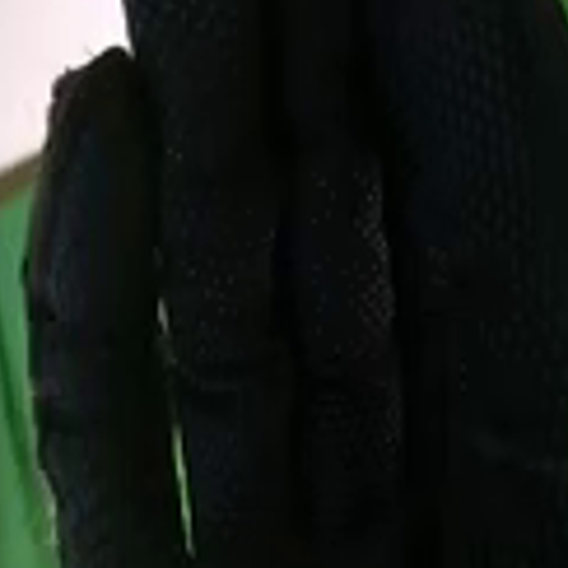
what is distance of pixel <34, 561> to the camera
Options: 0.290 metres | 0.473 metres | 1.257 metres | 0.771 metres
1.257 metres
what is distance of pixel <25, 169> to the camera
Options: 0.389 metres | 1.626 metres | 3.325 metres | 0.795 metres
0.389 metres
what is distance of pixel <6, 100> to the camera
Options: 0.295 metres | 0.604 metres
0.295 metres
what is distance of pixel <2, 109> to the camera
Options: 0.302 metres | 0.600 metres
0.302 metres
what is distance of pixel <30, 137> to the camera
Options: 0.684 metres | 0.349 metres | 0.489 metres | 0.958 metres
0.349 metres
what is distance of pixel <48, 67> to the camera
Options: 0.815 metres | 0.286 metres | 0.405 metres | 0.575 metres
0.286 metres
